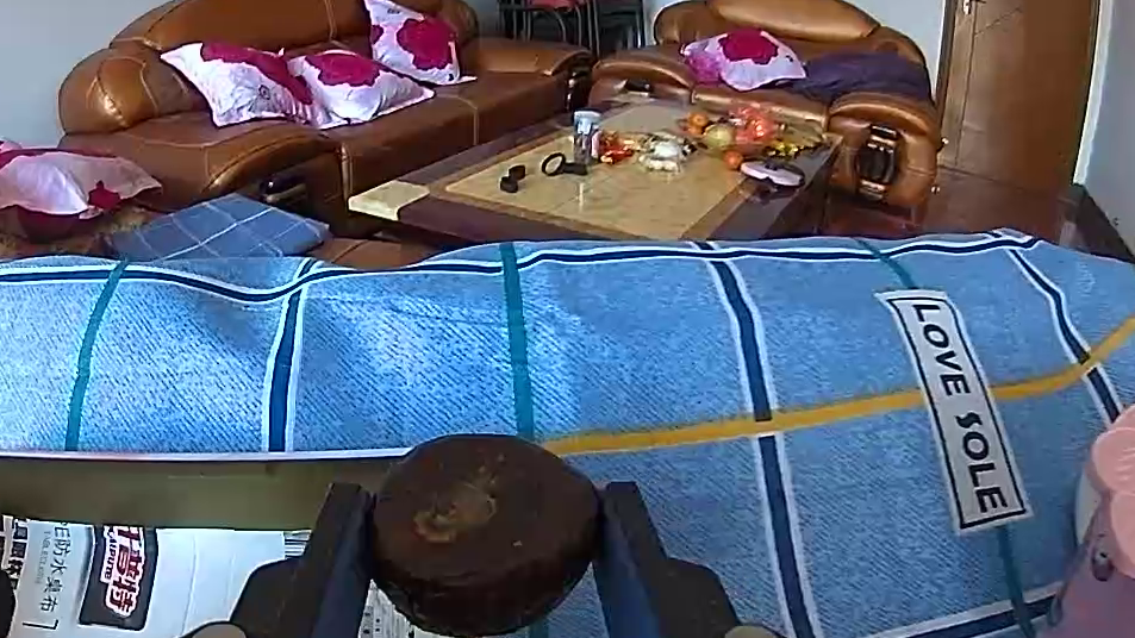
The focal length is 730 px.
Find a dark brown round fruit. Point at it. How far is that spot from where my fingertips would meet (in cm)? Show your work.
Where the fingertips would meet: pixel (482, 514), depth: about 12.9 cm
Dark brown round fruit: pixel (484, 521), depth: about 10.6 cm
Ahead = object depth - fingertip depth = 10.6 - 12.9 = -2.3 cm
Right of the fingertips: about 0.0 cm
Down from the fingertips: about -0.5 cm
Distance = sqrt(ahead^2 + right^2 + down^2) = sqrt((-2.3)^2 + 0.0^2 + (-0.5)^2) = 2.4 cm
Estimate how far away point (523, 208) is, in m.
1.413
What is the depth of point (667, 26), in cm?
345.1
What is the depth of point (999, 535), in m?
0.190
